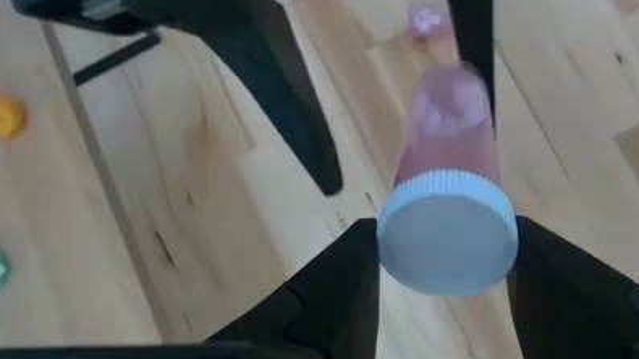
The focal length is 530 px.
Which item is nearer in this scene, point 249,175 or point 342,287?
point 342,287

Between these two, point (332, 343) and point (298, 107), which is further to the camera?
point (298, 107)

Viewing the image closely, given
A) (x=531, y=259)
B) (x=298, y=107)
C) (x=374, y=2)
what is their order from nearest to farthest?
(x=531, y=259), (x=298, y=107), (x=374, y=2)

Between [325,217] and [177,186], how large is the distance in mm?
122

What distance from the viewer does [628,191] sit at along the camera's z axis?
1.157ft

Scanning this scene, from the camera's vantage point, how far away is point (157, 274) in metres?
0.430

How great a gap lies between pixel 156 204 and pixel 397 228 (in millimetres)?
370

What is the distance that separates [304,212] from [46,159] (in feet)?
0.585

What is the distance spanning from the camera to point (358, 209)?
39.7cm

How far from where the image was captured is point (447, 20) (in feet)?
1.280

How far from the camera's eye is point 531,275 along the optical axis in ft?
0.278

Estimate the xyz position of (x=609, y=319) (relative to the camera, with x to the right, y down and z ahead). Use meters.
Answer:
(0.036, 0.017, 0.061)

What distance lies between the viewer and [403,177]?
9.9cm

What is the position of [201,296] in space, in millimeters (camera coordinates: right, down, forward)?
(-88, 89, 421)

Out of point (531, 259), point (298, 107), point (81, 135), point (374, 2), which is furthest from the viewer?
point (374, 2)

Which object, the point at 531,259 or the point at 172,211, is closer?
the point at 531,259

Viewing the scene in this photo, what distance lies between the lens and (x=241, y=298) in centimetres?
41.3

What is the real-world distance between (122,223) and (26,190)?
0.053 metres

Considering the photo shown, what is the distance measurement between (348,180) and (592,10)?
22.6 cm

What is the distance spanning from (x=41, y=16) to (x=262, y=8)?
62mm

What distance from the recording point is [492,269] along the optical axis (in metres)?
0.093

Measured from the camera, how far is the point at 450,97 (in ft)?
0.404

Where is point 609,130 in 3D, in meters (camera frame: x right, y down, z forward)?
(0.212, -0.036, 0.358)
